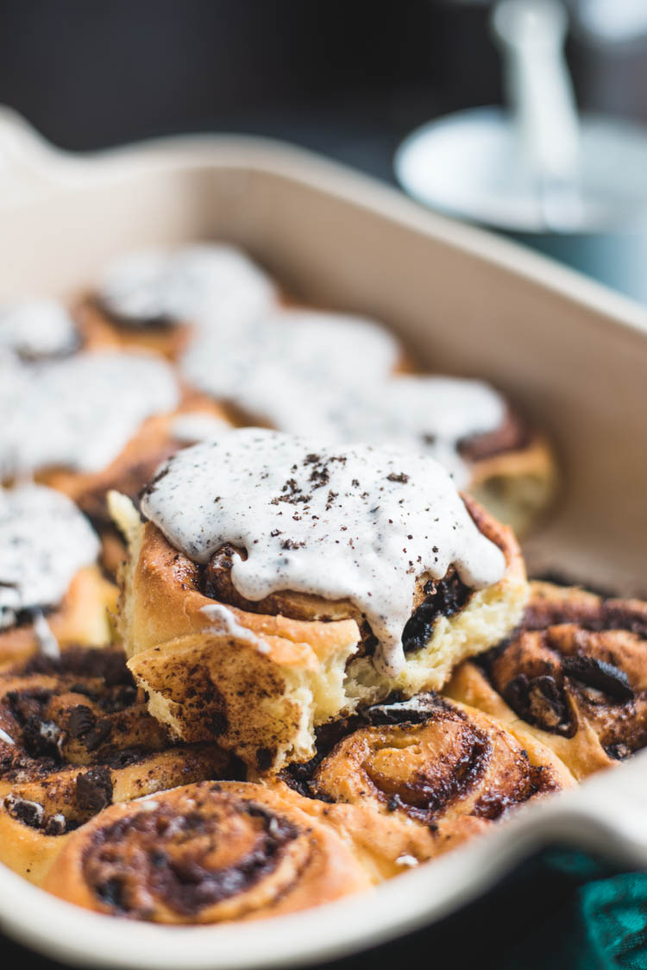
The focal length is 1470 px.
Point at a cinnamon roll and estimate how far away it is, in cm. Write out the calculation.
Location: (303, 586)
Edge pixels: (119, 618), (518, 551)
Span in pixels = √((518 - 119)² + (618 - 551)²) = 405 px
Real span ≈ 8.0 cm
Depth = focal length · real span / span in pixels = 1470 · 8.0 / 405 = 29.0 cm
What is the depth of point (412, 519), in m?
0.294
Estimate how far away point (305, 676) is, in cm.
27.5
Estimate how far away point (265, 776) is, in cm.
28.4
